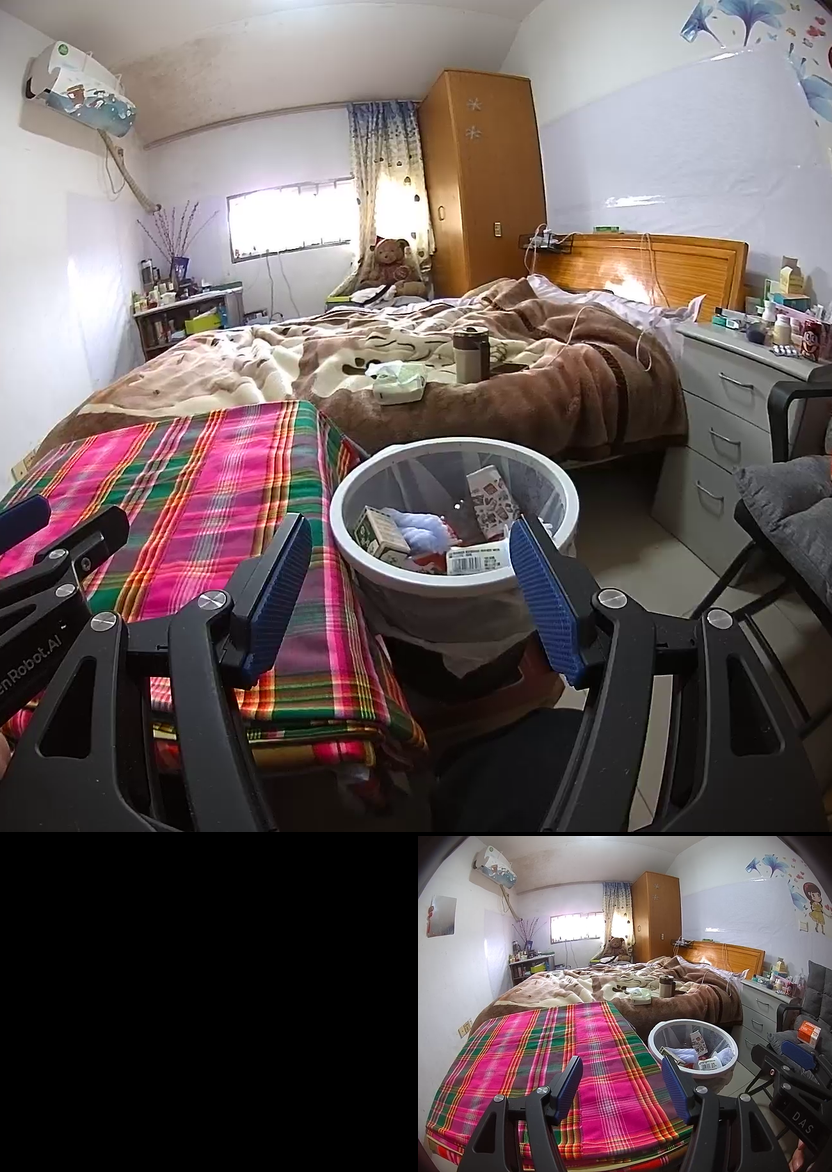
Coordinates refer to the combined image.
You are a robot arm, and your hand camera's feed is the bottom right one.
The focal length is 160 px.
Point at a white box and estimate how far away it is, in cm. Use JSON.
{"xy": [640, 995], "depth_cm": 78.2}
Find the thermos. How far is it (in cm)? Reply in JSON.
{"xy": [664, 985], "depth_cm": 86.2}
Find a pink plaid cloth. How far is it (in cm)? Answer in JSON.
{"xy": [547, 1055], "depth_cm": 33.6}
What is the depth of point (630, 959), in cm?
267.9
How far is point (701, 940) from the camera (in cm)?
158.0
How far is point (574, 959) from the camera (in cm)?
261.0
